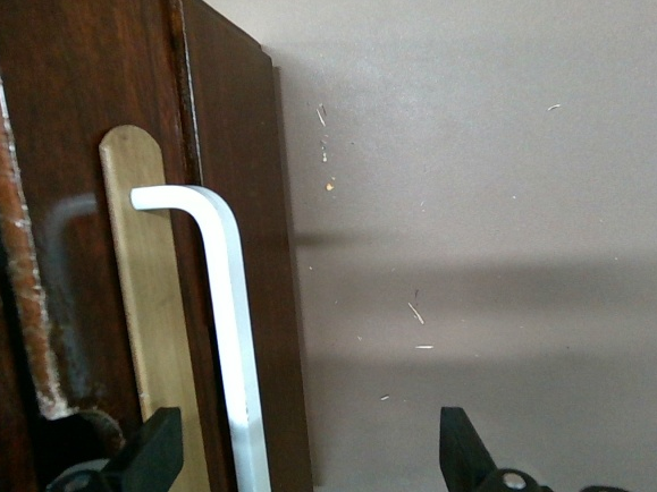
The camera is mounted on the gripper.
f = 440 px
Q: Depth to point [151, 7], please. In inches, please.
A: About 6.6 inches
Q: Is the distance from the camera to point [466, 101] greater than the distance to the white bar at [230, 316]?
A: Yep
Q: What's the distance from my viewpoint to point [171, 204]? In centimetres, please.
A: About 14.7 centimetres
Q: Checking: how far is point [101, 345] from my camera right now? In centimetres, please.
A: About 13.1 centimetres
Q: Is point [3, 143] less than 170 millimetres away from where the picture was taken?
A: Yep
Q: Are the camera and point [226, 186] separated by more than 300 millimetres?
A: Nope
